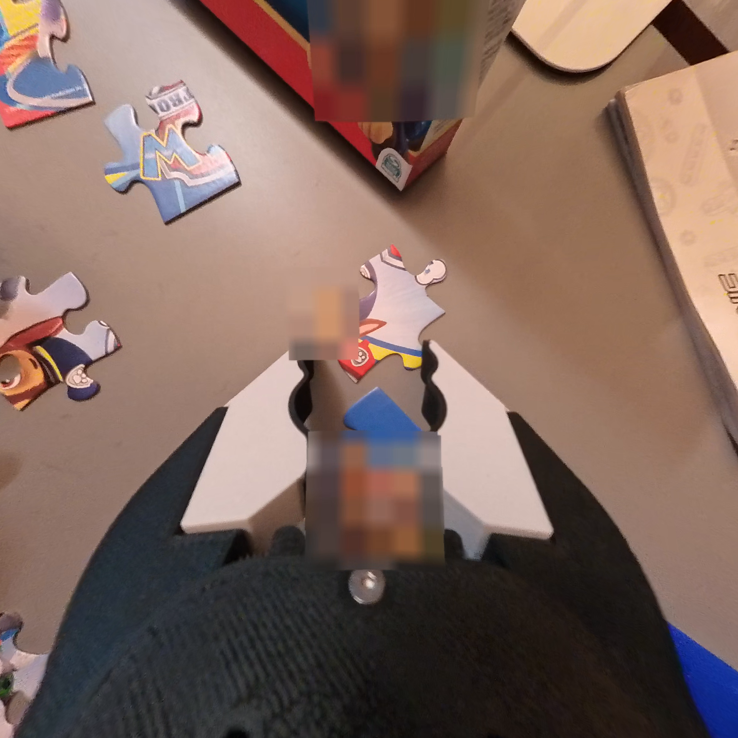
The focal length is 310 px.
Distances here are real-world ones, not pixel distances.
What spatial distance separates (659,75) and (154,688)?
288 millimetres

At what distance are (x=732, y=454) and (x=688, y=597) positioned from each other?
3.01 inches

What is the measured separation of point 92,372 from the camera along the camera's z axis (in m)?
0.153

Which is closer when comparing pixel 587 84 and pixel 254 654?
pixel 254 654

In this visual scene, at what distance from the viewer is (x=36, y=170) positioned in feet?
0.501

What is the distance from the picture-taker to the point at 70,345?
0.500ft

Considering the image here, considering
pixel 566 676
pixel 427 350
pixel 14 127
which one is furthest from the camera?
pixel 14 127

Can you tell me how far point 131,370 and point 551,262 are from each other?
0.218 m

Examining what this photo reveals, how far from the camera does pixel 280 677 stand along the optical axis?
41mm

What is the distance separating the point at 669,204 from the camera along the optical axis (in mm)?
154

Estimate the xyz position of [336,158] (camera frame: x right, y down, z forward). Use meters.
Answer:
(-0.016, -0.107, 0.157)

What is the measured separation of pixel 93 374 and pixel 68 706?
0.505 ft

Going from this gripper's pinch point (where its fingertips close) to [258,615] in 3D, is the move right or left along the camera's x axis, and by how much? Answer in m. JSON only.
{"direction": "left", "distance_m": 0.016}

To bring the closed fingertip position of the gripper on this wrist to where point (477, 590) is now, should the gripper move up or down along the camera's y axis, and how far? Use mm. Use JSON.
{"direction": "down", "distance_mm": 50}

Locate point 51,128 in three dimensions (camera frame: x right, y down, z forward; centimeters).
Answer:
(-15.7, -11.9, 15.3)

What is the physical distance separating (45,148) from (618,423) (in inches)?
12.55

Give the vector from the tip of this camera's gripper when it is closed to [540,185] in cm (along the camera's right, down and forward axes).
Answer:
(8.8, -8.0, 0.6)

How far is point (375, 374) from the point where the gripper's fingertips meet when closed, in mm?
18

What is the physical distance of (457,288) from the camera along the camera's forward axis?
158 millimetres

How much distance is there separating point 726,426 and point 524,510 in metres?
0.178

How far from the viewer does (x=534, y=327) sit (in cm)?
15.8

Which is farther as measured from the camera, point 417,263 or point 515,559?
point 417,263

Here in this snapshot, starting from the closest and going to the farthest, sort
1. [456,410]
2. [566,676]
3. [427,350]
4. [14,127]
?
1. [566,676]
2. [456,410]
3. [427,350]
4. [14,127]

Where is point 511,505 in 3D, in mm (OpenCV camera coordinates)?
(30, 29, 66)

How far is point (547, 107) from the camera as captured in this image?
159 mm

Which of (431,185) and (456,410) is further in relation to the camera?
(431,185)

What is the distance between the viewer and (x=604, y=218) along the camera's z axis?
159mm
